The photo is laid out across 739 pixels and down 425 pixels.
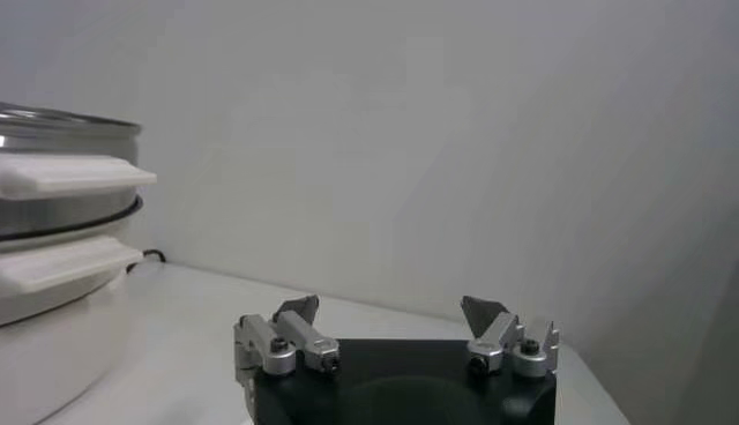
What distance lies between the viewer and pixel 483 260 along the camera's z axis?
529 mm

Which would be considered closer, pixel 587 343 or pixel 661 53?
pixel 661 53

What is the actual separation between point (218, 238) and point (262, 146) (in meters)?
0.16

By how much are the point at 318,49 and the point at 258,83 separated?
0.10 metres

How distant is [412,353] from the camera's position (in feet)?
0.51

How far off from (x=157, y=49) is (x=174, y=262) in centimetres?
32.6

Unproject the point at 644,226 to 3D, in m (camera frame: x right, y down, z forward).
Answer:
(0.356, 0.017, 0.493)

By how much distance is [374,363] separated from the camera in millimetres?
149

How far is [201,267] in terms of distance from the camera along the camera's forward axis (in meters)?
0.59

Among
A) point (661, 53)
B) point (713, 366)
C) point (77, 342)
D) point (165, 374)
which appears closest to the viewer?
point (77, 342)

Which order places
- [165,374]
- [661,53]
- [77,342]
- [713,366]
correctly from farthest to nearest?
[713,366] → [661,53] → [165,374] → [77,342]

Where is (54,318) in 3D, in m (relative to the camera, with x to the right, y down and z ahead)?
(-0.225, 0.073, 0.265)

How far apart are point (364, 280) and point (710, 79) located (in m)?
0.51

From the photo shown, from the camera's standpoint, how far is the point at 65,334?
10.77 inches

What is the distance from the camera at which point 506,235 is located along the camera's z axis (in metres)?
0.52

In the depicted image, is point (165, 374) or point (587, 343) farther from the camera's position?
point (587, 343)

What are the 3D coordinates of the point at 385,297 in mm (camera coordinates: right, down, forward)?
(17, 123, 558)

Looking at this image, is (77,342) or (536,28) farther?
(536,28)

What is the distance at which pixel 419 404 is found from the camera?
0.409ft

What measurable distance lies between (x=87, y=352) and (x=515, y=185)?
1.603 feet

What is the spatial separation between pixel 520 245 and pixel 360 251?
0.731ft

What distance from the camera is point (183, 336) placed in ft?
1.35

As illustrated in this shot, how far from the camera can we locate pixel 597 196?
0.49 metres
